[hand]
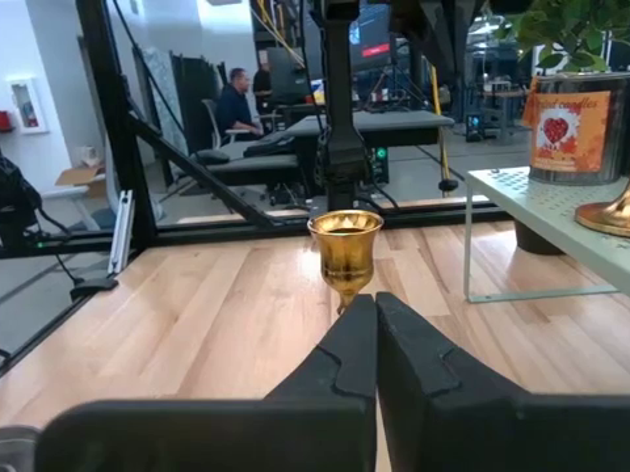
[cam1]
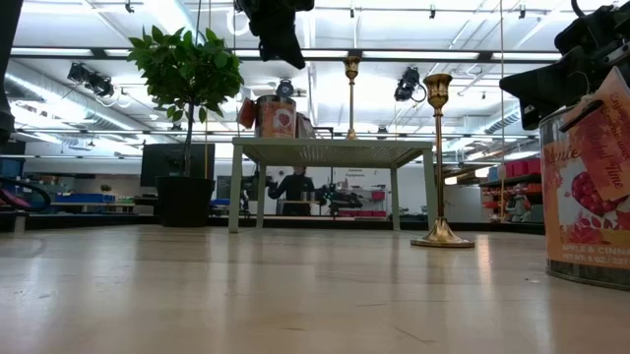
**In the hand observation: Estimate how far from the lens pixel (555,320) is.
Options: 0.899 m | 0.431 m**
0.431 m

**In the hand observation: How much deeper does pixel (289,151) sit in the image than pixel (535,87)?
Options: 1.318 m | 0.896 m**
0.896 m

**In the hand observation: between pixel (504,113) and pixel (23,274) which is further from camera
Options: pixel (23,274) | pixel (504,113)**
pixel (504,113)

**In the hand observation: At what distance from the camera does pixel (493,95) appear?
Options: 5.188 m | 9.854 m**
5.188 m

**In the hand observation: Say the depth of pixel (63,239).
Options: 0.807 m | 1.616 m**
0.807 m

